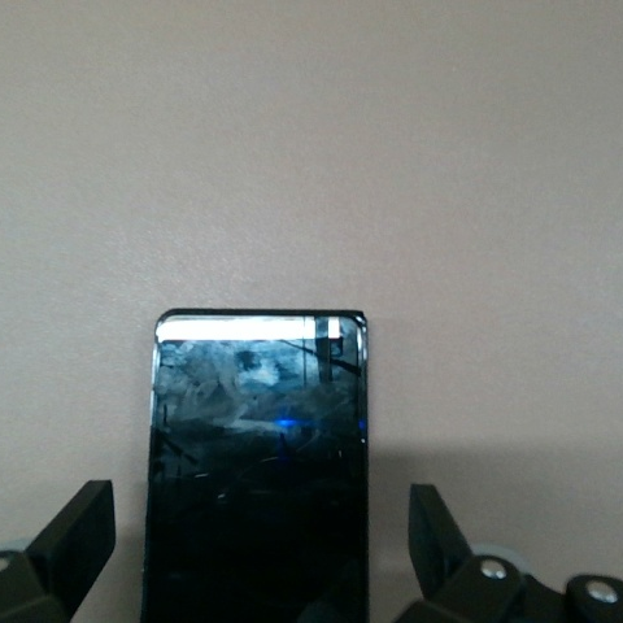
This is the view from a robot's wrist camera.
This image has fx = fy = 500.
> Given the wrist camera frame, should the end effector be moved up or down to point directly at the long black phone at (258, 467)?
up
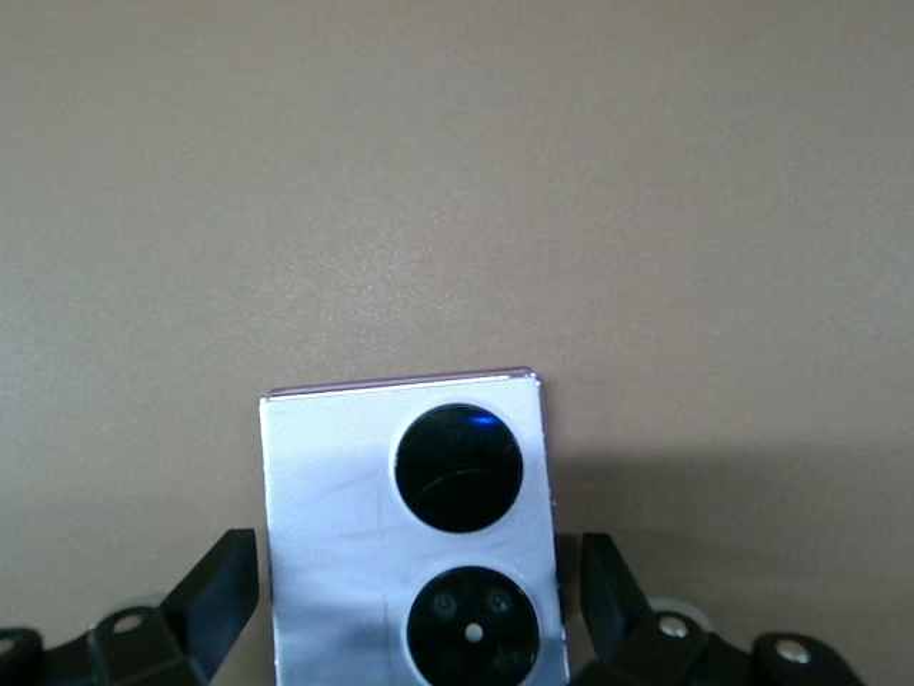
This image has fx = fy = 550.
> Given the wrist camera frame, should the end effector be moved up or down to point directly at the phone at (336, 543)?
up
